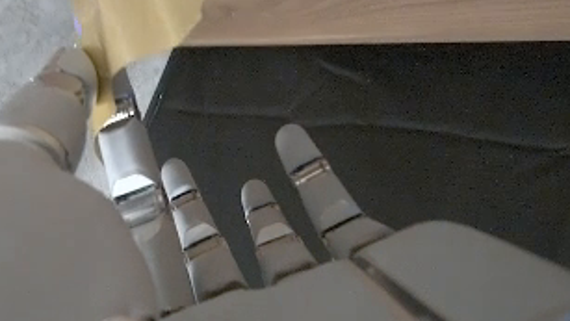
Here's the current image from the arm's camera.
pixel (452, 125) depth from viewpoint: 52.4cm
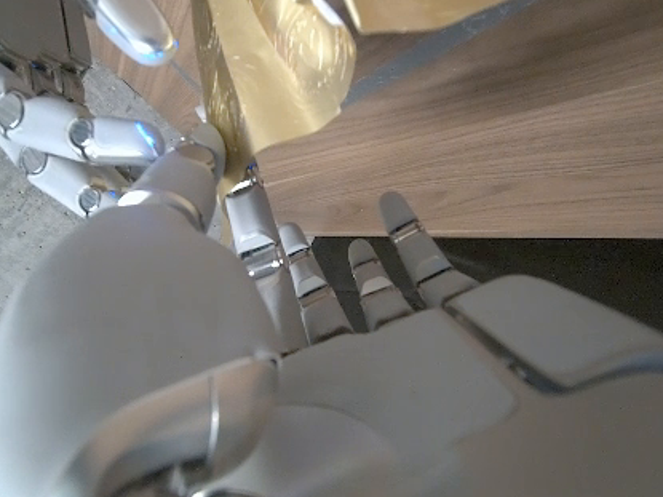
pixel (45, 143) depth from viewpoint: 12.3cm
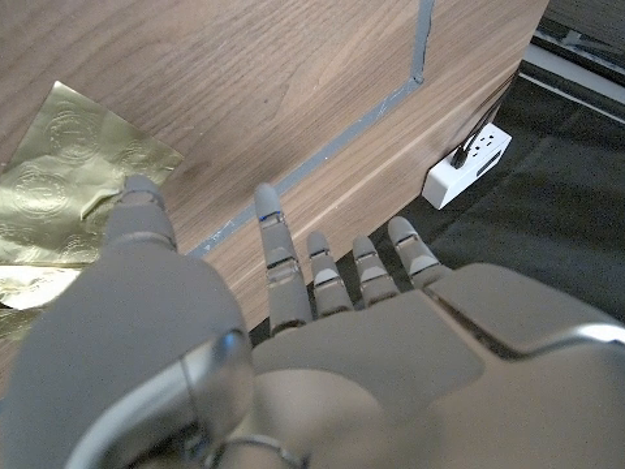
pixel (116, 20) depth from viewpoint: 14.1cm
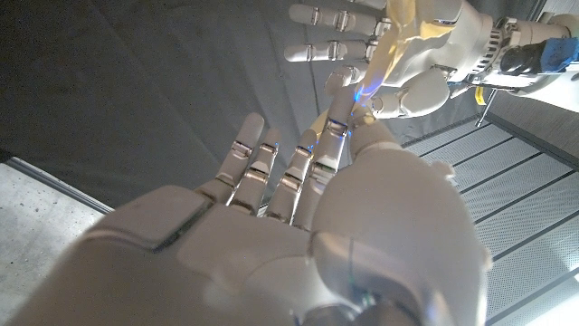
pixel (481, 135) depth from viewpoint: 172.4cm
